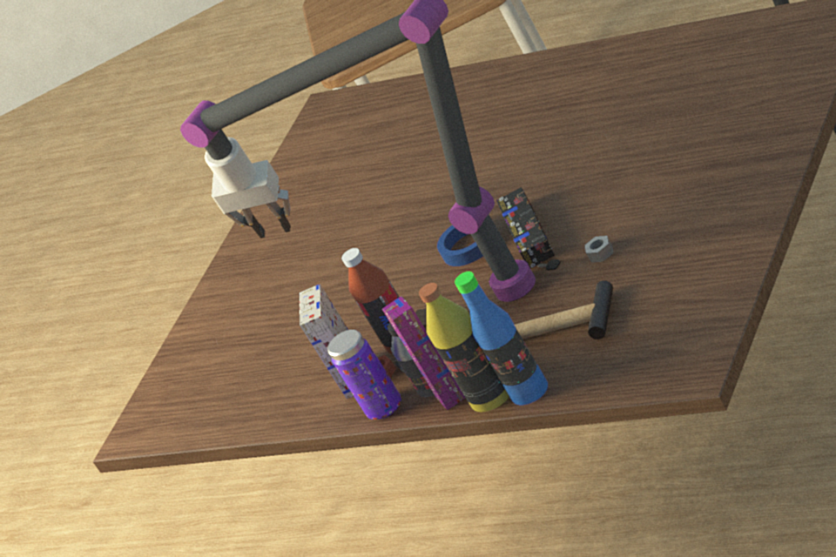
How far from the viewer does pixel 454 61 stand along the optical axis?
6293 mm

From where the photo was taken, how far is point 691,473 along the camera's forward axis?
186.20 inches

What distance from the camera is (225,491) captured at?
5353 millimetres

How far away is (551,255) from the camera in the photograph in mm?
4304

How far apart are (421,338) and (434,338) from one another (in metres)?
0.054

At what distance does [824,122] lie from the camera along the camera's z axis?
4.249 m

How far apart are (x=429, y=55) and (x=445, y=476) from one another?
1308 mm

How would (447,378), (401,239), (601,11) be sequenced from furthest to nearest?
(601,11), (401,239), (447,378)

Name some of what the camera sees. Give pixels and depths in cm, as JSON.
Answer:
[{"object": "bottle", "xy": [371, 293], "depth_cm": 422.9}, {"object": "box", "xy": [525, 228], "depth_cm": 433.9}]

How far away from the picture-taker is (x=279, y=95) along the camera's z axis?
163.27 inches

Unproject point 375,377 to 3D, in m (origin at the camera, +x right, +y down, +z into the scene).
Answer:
(-0.065, 0.152, 4.133)

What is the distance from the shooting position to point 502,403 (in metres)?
4.061

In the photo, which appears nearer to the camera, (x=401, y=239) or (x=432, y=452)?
(x=401, y=239)

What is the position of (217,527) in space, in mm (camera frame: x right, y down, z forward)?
(-394, 490, 5269)

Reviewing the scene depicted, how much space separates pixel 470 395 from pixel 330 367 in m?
0.281

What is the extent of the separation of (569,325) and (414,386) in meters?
0.262

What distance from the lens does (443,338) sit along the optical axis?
398.5 cm

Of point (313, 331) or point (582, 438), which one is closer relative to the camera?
point (313, 331)
